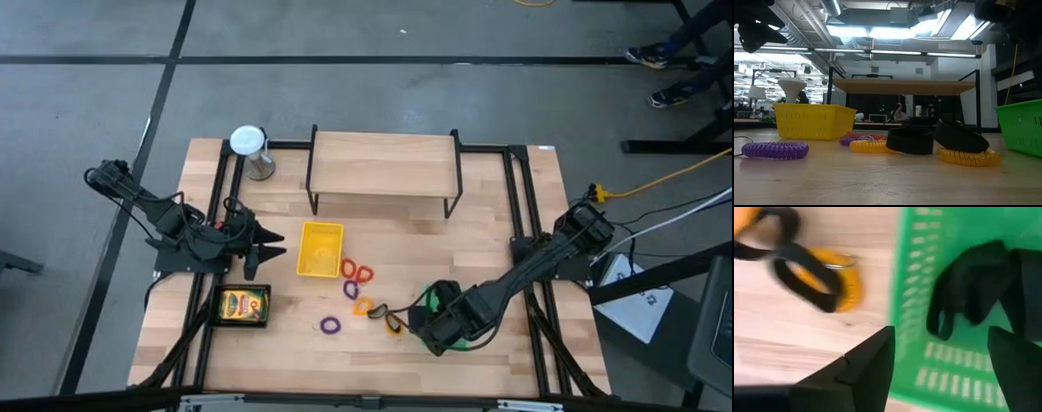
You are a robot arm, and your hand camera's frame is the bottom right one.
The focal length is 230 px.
Prompt: gripper to the black clip @ [995, 291]: go left or go right?
Options: left | right
Response: right

Prompt: how far forward along the gripper's pointing direction is the black clip @ [995, 291] relative to the finger tips
Options: 2.7 cm | 1.3 cm
Response: 2.7 cm

Prompt: What up/down adjustment of the end effector, in its own frame, centers it on the black clip @ [995, 291]?
Response: 1.2 cm up

